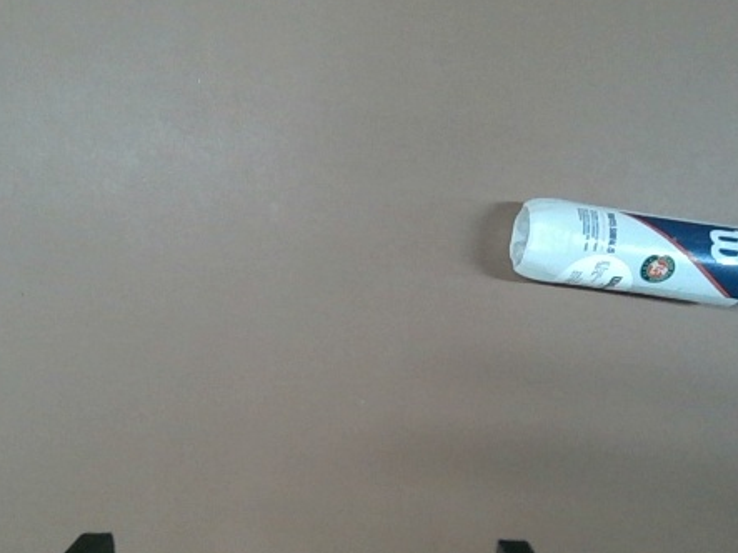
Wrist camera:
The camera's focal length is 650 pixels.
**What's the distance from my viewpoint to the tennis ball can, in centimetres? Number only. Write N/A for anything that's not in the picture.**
58.0

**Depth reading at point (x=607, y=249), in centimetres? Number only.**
57.9

